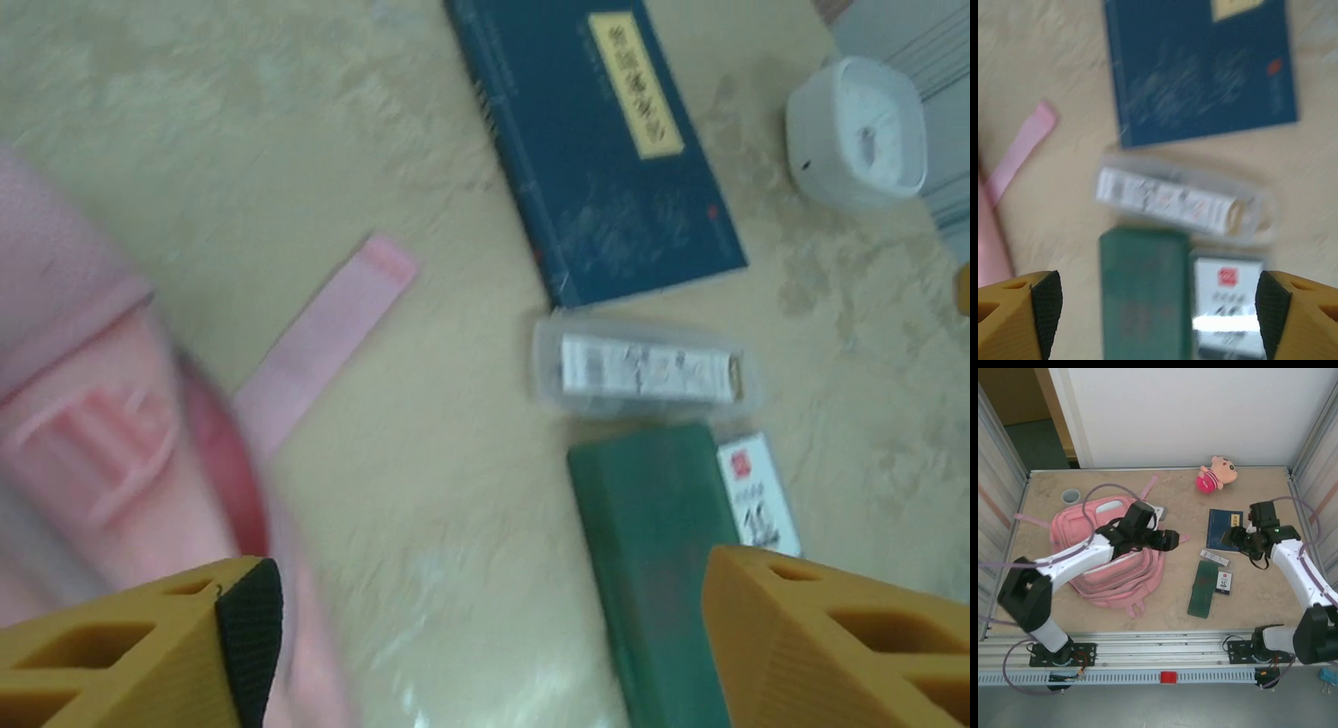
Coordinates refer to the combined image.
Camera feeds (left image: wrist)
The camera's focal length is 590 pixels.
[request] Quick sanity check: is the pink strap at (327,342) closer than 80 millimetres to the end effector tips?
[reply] nope
